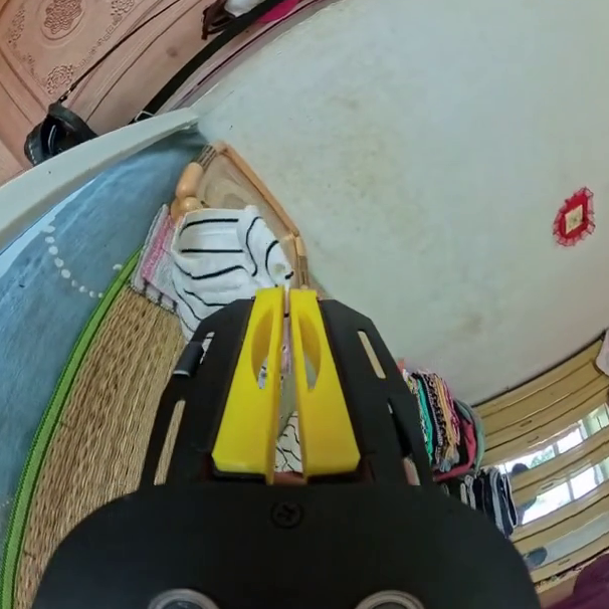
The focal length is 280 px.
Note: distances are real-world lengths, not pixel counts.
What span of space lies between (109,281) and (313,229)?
0.767 m

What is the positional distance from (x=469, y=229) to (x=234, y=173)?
3.013ft

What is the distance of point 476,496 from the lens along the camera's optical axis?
1401 millimetres

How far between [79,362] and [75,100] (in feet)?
2.802

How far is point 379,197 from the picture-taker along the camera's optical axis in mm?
933

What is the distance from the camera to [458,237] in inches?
41.18

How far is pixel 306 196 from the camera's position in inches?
36.50

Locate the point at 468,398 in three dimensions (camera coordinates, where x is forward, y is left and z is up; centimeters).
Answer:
(215.7, -143.2, -80.9)

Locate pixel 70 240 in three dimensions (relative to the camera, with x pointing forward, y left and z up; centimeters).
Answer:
(32.7, 34.7, 9.5)

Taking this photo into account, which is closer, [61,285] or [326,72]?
[61,285]

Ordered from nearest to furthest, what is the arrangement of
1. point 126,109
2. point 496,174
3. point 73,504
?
point 73,504 < point 126,109 < point 496,174

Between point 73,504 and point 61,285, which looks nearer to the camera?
point 73,504

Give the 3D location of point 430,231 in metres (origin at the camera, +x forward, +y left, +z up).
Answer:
(1.028, -0.495, 0.282)

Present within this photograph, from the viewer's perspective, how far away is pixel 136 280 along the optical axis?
0.402 meters

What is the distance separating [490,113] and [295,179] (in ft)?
2.362

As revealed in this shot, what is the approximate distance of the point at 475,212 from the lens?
0.968 metres

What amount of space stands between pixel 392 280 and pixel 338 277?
0.242 metres

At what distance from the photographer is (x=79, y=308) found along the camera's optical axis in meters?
0.305

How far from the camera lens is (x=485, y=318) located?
140.9 centimetres

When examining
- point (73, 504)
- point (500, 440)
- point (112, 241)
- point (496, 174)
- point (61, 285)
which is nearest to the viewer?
point (73, 504)

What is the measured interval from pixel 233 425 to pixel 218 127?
92.3 centimetres

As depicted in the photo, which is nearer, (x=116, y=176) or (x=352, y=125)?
(x=116, y=176)

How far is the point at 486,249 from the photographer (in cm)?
109.2
